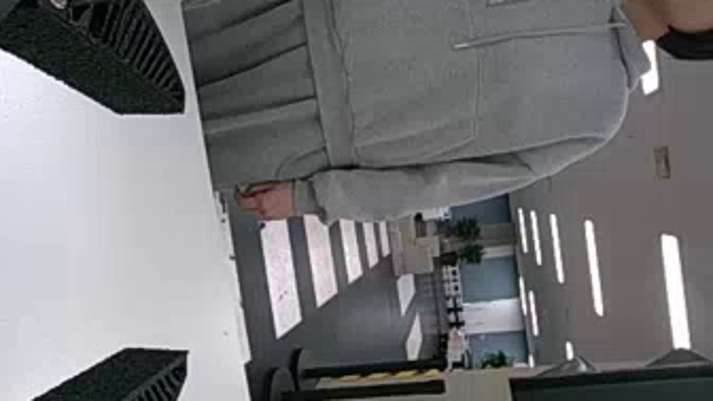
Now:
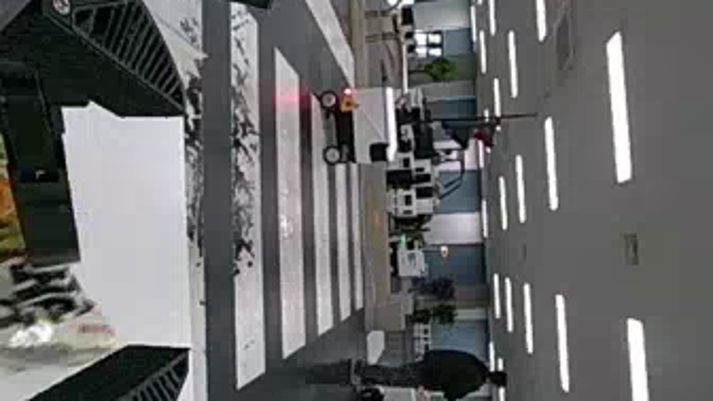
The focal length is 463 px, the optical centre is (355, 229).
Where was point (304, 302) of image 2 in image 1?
[332, 252]
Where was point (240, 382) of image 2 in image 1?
[279, 332]
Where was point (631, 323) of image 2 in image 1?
[665, 239]
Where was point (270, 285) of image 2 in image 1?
[296, 239]
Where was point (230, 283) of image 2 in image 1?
[257, 237]
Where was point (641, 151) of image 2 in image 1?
[668, 57]
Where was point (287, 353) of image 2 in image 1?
[321, 301]
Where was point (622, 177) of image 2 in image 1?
[649, 89]
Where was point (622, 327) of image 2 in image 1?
[656, 244]
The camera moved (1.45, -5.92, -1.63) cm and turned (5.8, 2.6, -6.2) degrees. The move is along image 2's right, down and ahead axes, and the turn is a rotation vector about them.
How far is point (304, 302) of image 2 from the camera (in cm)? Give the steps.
Same point in image 1: (332, 252)
Lens distortion: small
Without the rotation = (332, 252) rotated by (-5.8, -2.6, 6.2) degrees = (306, 296)
Parallax in y = 296 - 302 = -6 px, too small to triangulate
Depth ≈ 378.8 cm
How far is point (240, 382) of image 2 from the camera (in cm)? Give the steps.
Same point in image 1: (279, 332)
Lens distortion: small
Without the rotation = (279, 332) rotated by (-5.8, -2.6, 6.2) degrees = (241, 373)
Parallax in y = 373 - 382 = -9 px, too small to triangulate
Depth ≈ 254.5 cm
